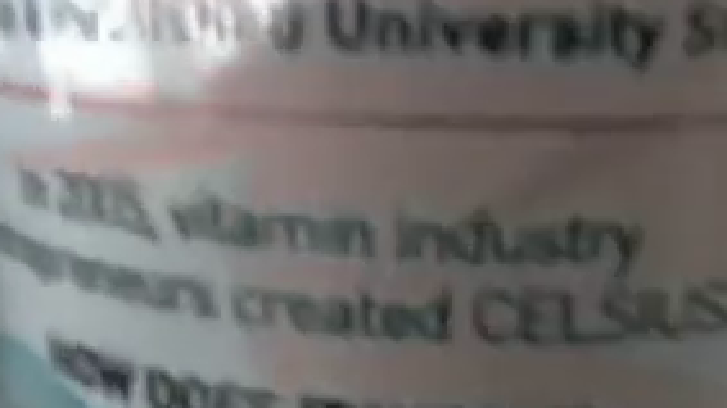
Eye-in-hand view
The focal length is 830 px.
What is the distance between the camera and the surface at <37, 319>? 4.9cm
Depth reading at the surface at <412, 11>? 3.9cm
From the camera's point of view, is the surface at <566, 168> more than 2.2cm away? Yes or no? yes
